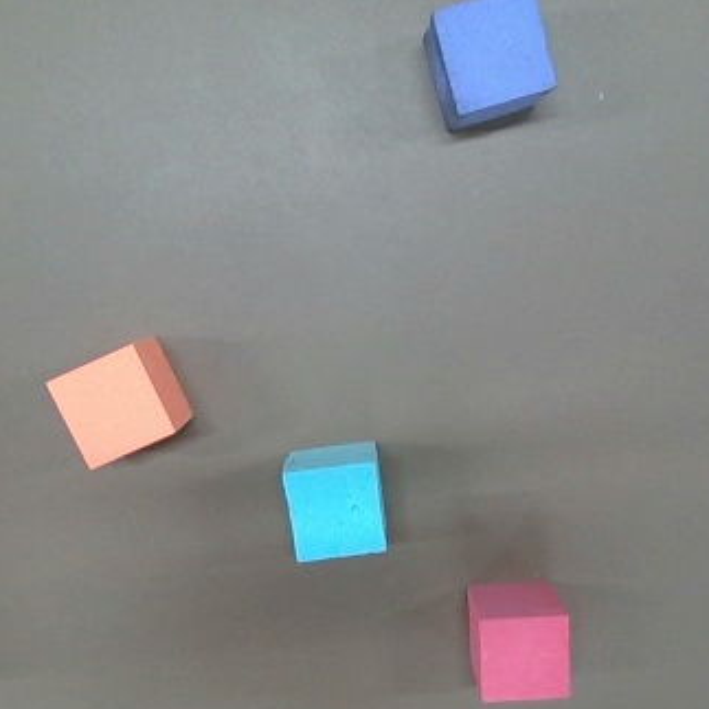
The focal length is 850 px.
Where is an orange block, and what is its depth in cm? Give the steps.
Location: (119, 404)
Endpoints: (100, 356), (144, 449)
Apparent size = √((144 − 100)² + (449 − 356)²) = 103 px
Actual size ≈ 6.2 cm
Depth = focal length × actual size / apparent size = 850 × 6.2 / 103 = 51.2 cm
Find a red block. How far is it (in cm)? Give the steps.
Location: (516, 642)
Endpoints: (520, 582), (520, 701)
Apparent size = 701 − 582 = 119 px
Actual size ≈ 8.0 cm
Depth = focal length × actual size / apparent size = 850 × 8.0 / 119 = 57.1 cm
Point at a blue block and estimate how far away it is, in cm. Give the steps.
Location: (334, 503)
Endpoints: (328, 446), (342, 559)
Apparent size = √((342 − 328)² + (559 − 446)²) = 114 px
Actual size ≈ 7.4 cm
Depth = focal length × actual size / apparent size = 850 × 7.4 / 114 = 55.2 cm
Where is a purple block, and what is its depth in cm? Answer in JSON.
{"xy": [490, 55], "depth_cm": 48.0}
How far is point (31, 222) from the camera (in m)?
0.553
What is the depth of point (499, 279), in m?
0.561
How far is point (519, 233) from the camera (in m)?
0.555
